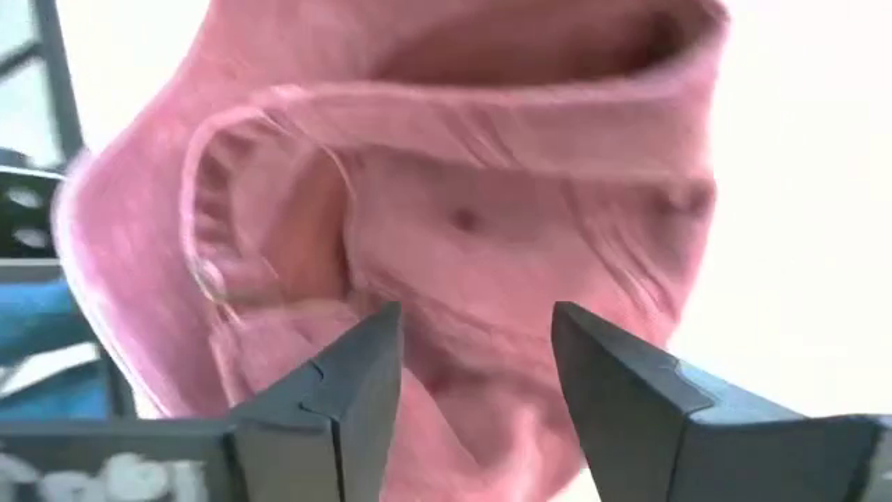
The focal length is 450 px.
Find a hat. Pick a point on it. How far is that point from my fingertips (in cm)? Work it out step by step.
Where the fingertips would meet: at (487, 329), depth ~ 10.9 cm
Hat: at (446, 209), depth ~ 14.2 cm
Forward = object depth - fingertip depth = 14.2 - 10.9 = 3.3 cm
Right of the fingertips ~ -1.0 cm
Down from the fingertips ~ -3.2 cm
Distance = sqrt(forward**2 + right**2 + down**2) = sqrt(3.3**2 + (-1.0)**2 + (-3.2)**2) = 4.7 cm
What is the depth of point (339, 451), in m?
0.056
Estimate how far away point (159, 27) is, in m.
0.221
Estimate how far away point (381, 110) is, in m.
0.131
